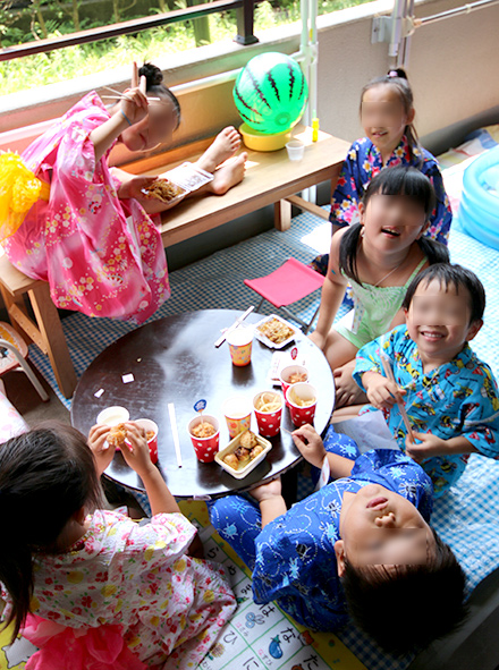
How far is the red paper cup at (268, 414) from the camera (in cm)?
186.5
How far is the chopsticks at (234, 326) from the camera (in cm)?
232.0
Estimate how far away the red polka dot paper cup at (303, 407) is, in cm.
191.6
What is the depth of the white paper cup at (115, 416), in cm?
192.5
